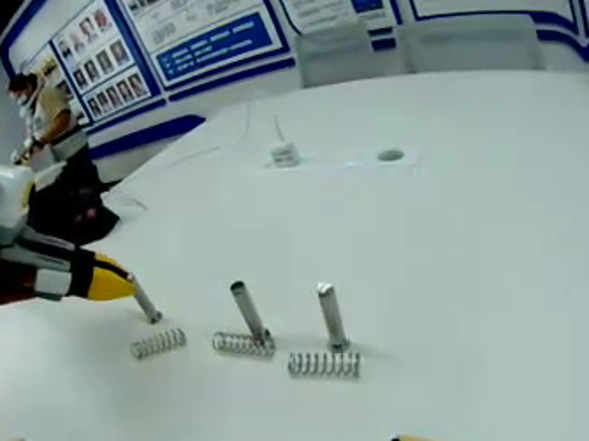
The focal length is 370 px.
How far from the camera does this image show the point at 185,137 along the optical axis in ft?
3.458

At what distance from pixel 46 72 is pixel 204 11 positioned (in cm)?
224.6

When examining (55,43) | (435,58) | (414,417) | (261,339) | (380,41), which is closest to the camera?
(414,417)

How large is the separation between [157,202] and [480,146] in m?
0.553

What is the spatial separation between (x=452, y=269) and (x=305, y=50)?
6.394 ft

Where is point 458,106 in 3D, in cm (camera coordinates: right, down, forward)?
(32.4, -22.5, 64.7)

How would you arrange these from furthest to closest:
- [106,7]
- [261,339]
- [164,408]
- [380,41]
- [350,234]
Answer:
[106,7] → [380,41] → [350,234] → [261,339] → [164,408]

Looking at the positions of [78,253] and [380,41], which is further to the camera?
[380,41]

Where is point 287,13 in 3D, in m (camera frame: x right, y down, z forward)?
(0.023, -1.297, 2.059)

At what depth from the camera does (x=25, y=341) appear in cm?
37.6

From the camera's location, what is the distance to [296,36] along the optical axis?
2.149 m

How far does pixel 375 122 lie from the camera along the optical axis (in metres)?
0.678

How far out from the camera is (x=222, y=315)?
0.329 metres

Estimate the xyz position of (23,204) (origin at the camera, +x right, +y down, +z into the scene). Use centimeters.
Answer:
(-22.4, -2.1, 25.0)

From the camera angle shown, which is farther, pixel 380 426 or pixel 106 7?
pixel 106 7

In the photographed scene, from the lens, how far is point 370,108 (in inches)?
30.25

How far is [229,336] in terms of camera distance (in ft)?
0.973

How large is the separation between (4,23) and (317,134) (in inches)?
177.96

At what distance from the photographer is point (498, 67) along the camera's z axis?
852 millimetres

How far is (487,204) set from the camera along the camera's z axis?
36.3cm

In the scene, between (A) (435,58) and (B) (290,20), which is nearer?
(A) (435,58)

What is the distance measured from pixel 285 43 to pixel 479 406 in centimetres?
236.8

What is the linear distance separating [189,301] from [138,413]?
0.137 m
